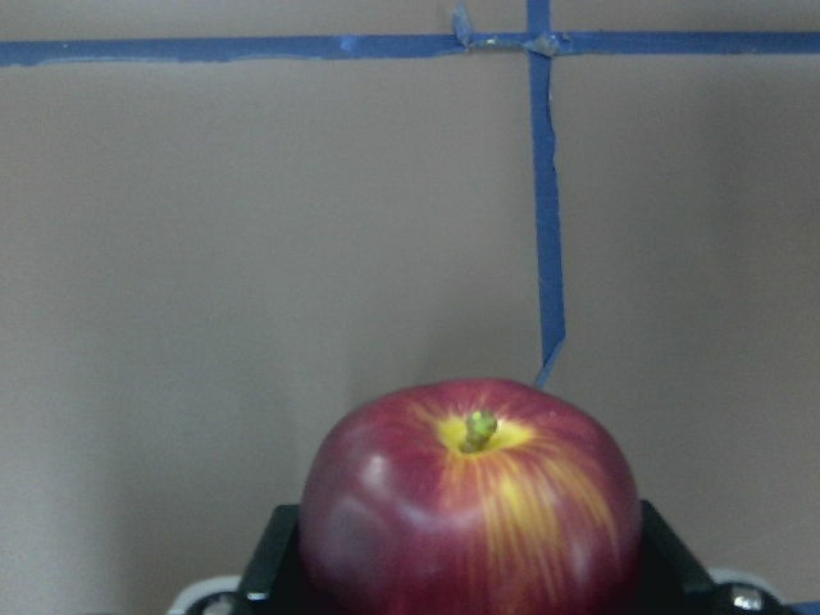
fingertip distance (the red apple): 1 in
